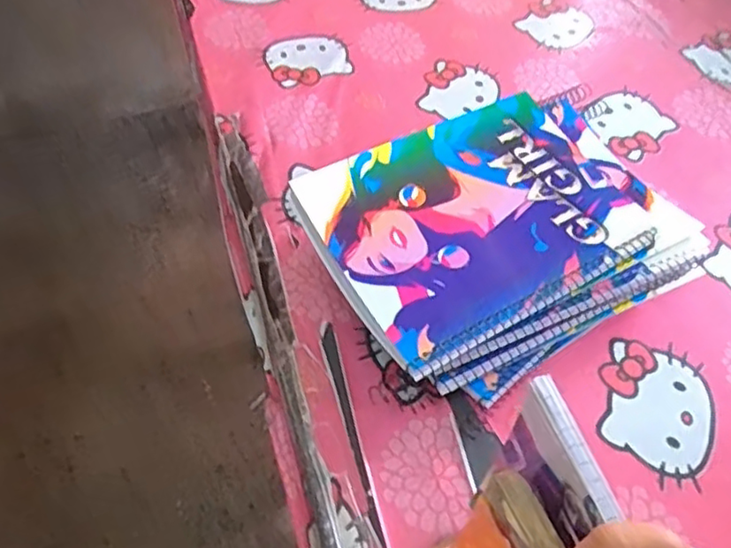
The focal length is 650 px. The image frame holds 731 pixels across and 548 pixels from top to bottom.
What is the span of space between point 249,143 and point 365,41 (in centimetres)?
18.4

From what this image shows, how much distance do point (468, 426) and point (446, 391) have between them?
25mm

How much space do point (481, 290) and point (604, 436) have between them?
0.378 ft

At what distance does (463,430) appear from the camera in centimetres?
38.3

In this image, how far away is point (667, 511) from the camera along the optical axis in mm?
366

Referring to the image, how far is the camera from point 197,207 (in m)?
1.68

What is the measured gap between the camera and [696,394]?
411mm

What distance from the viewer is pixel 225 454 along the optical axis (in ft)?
4.34

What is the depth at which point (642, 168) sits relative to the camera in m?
0.54

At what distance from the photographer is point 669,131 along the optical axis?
565 millimetres

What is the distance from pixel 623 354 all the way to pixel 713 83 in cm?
33.8

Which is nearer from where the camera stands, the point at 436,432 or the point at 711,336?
the point at 436,432

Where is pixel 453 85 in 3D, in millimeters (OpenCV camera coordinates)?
(80, -173, 596)

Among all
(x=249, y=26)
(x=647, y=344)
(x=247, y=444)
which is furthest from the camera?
(x=247, y=444)

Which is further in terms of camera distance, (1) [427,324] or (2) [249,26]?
(2) [249,26]

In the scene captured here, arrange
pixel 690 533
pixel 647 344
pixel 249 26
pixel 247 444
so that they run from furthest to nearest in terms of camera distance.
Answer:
pixel 247 444
pixel 249 26
pixel 647 344
pixel 690 533

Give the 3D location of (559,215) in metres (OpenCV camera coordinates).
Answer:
(0.127, -0.038, 0.423)

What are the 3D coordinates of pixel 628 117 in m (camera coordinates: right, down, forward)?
(0.232, -0.138, 0.573)

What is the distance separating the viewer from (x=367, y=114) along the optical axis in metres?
0.56

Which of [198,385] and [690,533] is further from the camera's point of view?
[198,385]

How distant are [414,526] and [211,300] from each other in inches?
53.44

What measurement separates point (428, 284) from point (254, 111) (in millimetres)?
251

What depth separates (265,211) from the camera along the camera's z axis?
1.589 feet
